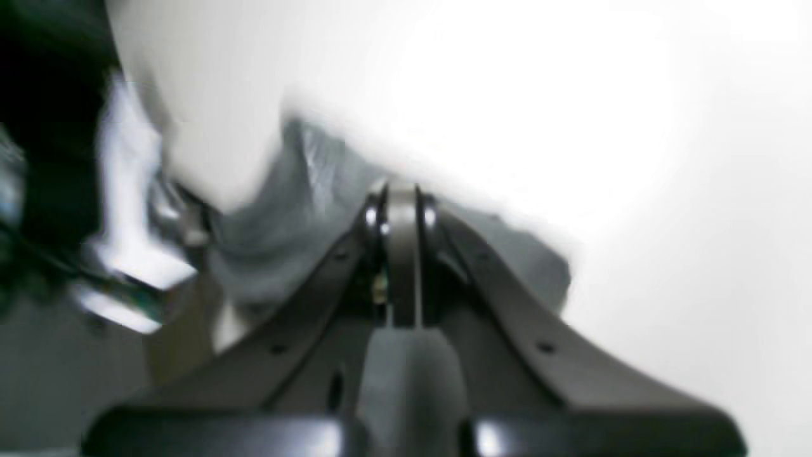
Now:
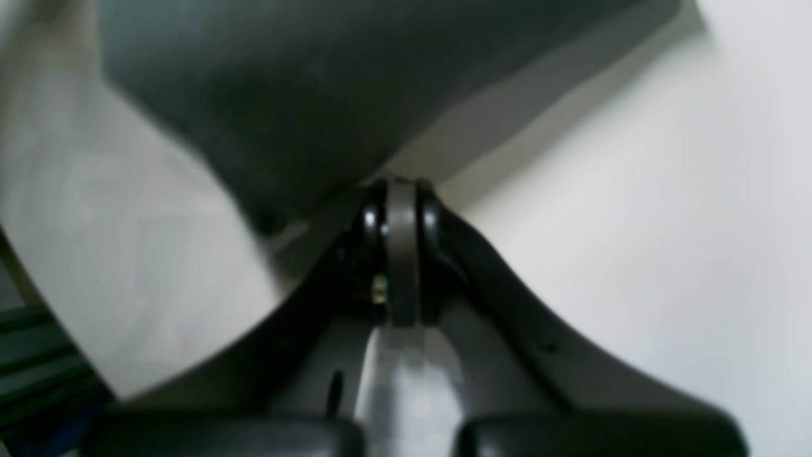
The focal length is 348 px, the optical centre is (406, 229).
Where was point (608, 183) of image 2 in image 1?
out of view
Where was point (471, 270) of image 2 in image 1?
on the gripper
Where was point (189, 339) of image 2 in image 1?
out of view
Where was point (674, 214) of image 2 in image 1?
out of view
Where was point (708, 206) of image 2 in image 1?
out of view
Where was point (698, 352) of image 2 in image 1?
out of view
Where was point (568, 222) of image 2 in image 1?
out of view
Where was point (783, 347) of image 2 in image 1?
out of view
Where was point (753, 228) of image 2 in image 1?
out of view
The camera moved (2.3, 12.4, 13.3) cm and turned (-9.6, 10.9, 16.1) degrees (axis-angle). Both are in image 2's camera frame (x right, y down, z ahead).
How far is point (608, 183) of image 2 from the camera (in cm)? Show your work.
Same point in image 1: out of view, so can't triangulate
Estimated depth ≈ 10.9 cm
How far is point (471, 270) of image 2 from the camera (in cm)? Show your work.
Same point in image 1: it moves with the camera, so can't triangulate
Estimated depth ≈ 7.5 cm
